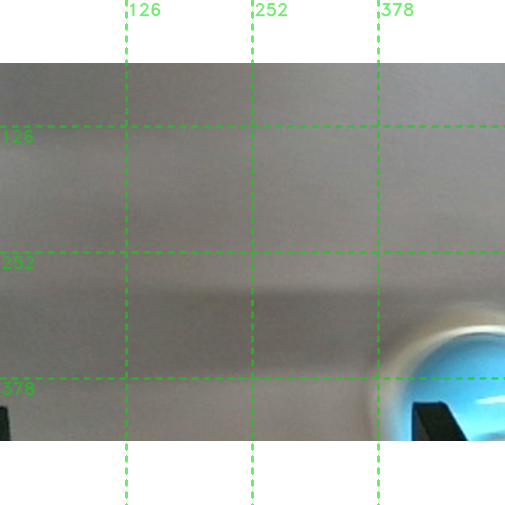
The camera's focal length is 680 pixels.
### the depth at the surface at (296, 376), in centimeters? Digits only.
24.0

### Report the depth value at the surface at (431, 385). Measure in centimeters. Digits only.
21.6

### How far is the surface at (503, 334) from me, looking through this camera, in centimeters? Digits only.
22.4

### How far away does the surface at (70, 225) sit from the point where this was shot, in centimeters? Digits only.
22.6

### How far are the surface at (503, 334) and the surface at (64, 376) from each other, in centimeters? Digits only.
14.9

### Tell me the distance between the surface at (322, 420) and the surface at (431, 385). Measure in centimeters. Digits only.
4.6

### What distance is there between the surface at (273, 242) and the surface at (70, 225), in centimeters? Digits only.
6.7

